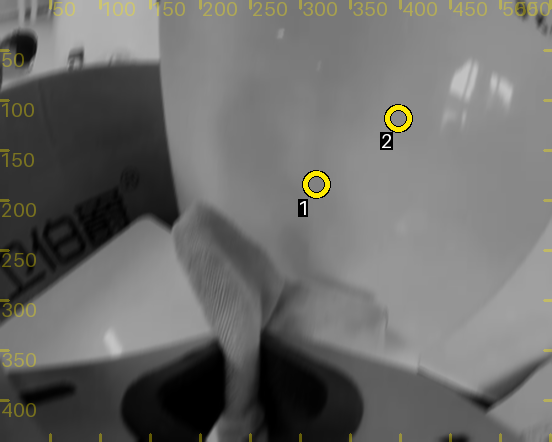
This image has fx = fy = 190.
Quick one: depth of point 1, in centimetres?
13.0cm
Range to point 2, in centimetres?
8.8cm
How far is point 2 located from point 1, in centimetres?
6.4cm
